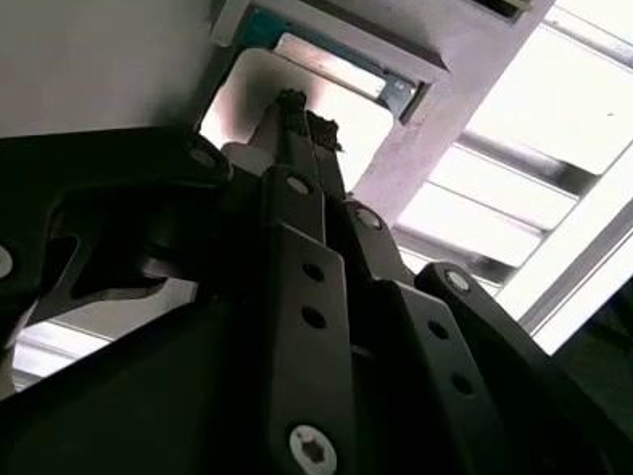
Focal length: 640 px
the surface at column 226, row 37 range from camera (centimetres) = 14.5
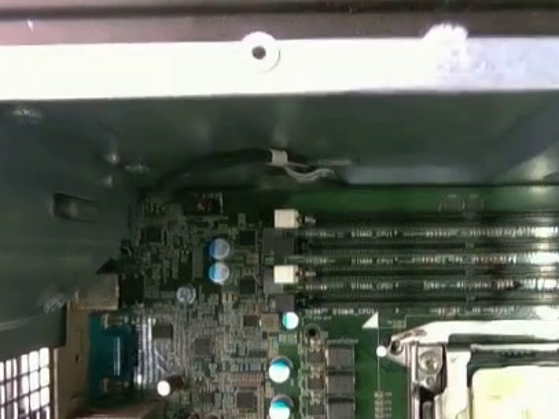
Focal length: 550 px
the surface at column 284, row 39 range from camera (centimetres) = 6.8
